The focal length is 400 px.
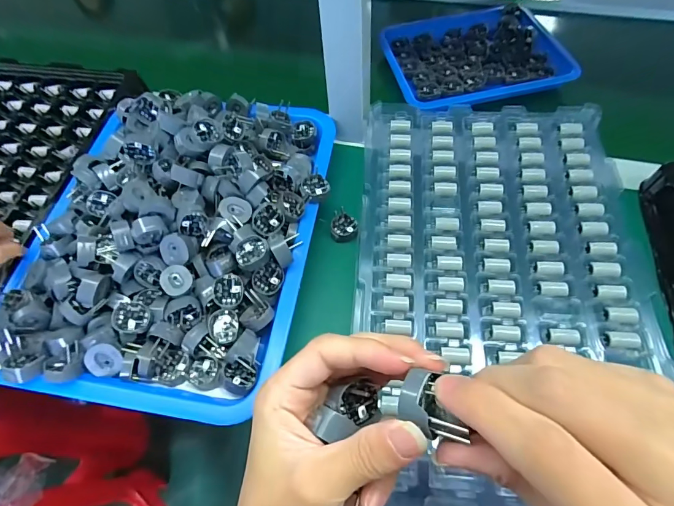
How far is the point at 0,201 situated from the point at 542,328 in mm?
537

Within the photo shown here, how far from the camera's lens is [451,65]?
20.46 inches

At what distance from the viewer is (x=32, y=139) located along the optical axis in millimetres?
463

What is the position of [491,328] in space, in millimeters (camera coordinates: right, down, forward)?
(121, 59, 314)

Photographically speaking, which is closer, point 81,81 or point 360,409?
point 360,409

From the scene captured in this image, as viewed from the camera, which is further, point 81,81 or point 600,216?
point 81,81

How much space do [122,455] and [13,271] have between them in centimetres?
75.2

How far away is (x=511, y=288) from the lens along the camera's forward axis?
0.33 metres

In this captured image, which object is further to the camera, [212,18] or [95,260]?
[212,18]

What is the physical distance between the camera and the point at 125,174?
38.2cm

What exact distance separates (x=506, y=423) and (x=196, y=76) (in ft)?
8.54

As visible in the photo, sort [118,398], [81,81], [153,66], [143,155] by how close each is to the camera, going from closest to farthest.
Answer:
[118,398]
[143,155]
[81,81]
[153,66]

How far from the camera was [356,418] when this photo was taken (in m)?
0.21

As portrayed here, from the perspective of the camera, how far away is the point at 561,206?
36.4 centimetres

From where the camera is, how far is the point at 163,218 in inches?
13.96

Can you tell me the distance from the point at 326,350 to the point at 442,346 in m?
0.15

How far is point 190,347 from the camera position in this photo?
332 mm

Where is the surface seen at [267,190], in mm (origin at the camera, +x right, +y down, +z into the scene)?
(-65, -59, 377)

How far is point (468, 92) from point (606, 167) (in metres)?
0.19

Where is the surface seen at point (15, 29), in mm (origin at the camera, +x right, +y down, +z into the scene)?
(-1317, -917, 1644)

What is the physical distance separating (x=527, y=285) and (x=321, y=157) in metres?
0.23

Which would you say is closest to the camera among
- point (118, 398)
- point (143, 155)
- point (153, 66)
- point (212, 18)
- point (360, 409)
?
point (360, 409)

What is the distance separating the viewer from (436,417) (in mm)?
163
